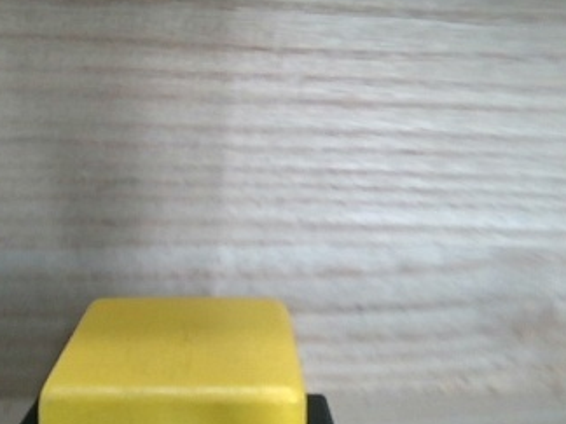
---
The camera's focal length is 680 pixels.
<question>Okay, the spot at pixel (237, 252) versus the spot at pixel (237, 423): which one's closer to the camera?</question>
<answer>The spot at pixel (237, 423)</answer>
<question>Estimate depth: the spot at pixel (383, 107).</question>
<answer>22.1cm</answer>
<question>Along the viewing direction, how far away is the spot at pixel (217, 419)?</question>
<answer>12.5cm</answer>
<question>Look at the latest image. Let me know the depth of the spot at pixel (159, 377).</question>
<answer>13.0cm</answer>
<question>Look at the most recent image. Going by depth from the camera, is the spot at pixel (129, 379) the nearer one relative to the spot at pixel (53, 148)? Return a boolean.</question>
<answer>True</answer>
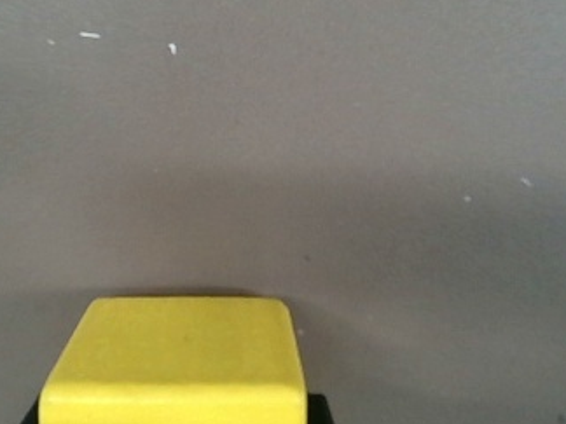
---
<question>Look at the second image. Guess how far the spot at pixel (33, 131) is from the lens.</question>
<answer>16.3cm</answer>
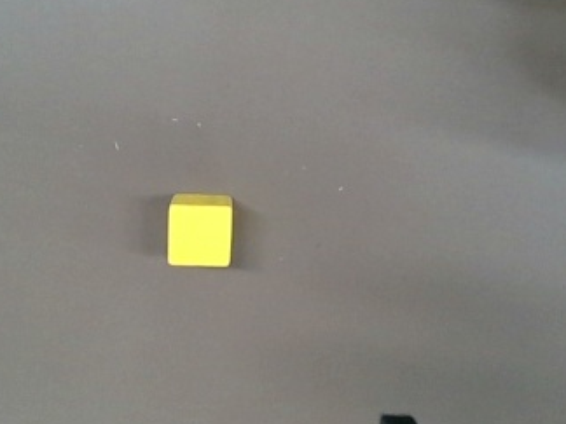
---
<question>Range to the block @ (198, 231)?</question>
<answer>52.9cm</answer>
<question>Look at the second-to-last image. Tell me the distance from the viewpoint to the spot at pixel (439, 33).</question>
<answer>16.3cm</answer>
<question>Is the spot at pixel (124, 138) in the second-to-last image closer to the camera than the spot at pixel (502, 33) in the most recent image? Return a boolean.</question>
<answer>True</answer>
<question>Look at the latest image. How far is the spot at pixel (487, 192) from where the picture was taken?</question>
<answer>58.7cm</answer>
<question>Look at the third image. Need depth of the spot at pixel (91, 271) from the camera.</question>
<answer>58.3cm</answer>
